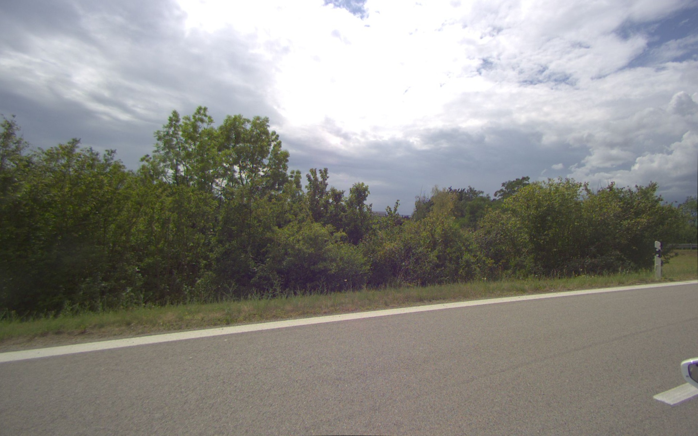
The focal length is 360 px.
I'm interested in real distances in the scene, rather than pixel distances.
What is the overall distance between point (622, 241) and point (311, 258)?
16.2 m

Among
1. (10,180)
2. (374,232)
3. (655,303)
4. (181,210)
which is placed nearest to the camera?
(655,303)

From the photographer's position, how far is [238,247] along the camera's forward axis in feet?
41.7

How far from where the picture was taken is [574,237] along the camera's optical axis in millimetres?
18527

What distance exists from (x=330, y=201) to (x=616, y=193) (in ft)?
49.3

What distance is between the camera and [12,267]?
7794 millimetres

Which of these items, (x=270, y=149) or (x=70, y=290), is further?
(x=270, y=149)

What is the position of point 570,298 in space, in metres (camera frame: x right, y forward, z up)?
(4.37, 7.16, -1.49)

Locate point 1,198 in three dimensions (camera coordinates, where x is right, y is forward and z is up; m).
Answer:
(-7.91, 8.09, 0.47)

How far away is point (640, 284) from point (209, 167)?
49.1ft

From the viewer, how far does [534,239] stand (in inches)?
688

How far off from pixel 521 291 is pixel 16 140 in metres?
12.6

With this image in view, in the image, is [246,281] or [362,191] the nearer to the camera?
[246,281]

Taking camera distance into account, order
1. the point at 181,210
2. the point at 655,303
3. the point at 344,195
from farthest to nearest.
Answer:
the point at 344,195 > the point at 181,210 > the point at 655,303

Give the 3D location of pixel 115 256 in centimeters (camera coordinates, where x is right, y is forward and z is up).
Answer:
(-687, 1040, -99)

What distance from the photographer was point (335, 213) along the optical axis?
16.5 metres

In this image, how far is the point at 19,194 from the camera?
8.00 m

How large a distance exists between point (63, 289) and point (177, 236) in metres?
2.93

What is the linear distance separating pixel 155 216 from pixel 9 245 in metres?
3.62

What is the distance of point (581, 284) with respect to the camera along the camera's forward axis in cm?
897

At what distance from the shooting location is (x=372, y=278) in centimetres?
1301

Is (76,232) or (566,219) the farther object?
(566,219)

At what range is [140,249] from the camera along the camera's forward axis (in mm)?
10045
